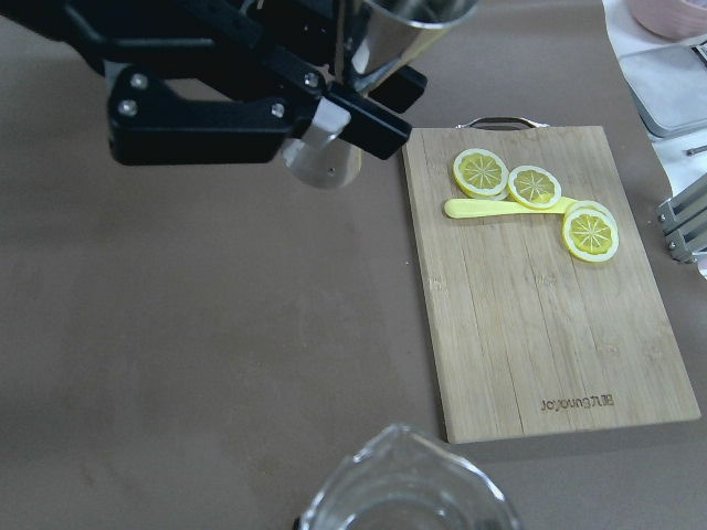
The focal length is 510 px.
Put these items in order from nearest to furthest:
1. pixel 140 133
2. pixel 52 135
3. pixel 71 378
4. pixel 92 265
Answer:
1. pixel 140 133
2. pixel 71 378
3. pixel 92 265
4. pixel 52 135

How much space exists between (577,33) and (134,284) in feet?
2.059

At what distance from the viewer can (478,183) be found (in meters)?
0.533

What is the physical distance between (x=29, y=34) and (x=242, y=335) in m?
0.434

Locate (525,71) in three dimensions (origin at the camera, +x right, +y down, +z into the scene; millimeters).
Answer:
(213, -240, 638)

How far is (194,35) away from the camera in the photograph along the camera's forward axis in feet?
0.573

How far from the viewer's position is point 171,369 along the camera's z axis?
0.449m

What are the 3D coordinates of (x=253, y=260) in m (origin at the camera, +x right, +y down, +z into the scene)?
(-0.099, -0.003, 0.498)

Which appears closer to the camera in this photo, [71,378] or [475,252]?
[71,378]

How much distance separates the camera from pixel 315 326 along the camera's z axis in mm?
479

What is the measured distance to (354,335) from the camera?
1.573ft

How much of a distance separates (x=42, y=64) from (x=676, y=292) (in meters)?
0.724

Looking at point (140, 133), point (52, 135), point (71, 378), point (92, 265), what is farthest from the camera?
point (52, 135)

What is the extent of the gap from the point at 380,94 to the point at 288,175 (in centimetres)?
30.8

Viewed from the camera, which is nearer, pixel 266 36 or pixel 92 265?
pixel 266 36

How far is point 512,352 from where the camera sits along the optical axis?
1.555 feet

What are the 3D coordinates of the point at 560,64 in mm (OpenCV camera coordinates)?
(262, -253, 649)

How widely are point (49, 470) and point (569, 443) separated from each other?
17.40 inches

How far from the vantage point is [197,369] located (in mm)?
451

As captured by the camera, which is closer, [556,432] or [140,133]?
[140,133]

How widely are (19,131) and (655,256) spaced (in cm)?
67.9

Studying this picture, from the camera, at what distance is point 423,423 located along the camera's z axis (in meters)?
0.454

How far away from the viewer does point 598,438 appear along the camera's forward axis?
46.6 cm
